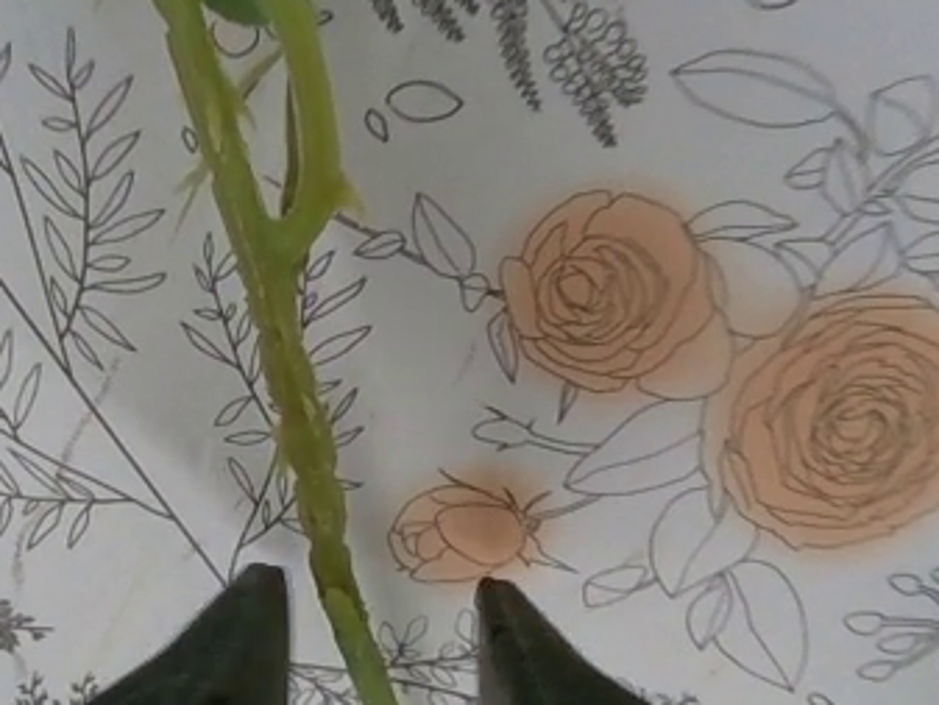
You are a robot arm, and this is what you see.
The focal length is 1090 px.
Prompt: State which side of the image the paper at x=792, y=299 should be moved toward to align with the gripper.
Options: left | right
Response: left

Prompt: In the photo, is the paper at x=792, y=299 further right or further left than the thin green rose stem at x=266, y=243?
Options: left | right
Response: right

Prompt: In the direction the gripper is pointing, would moving 5cm leave the fingertips short of the thin green rose stem at x=266, y=243?
Options: Yes | No
Response: No

